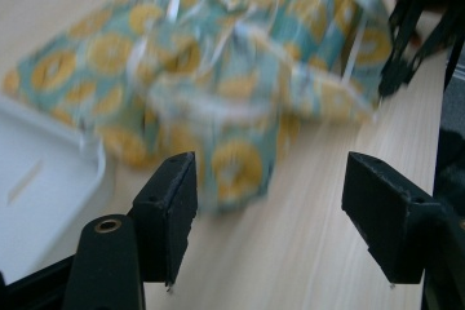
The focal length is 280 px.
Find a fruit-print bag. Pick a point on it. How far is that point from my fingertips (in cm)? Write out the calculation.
Where the fingertips would meet: at (272, 170), depth: about 11.2 cm
Fruit-print bag: at (186, 75), depth: about 24.7 cm
Ahead = object depth - fingertip depth = 24.7 - 11.2 = 13.5 cm
Right of the fingertips: about -6.2 cm
Down from the fingertips: about -7.6 cm
Straight-line distance = sqrt(ahead^2 + right^2 + down^2) = sqrt(13.5^2 + (-6.2)^2 + (-7.6)^2) = 16.7 cm
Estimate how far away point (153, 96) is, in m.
0.226
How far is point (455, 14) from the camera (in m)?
0.229
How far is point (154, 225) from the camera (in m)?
0.069
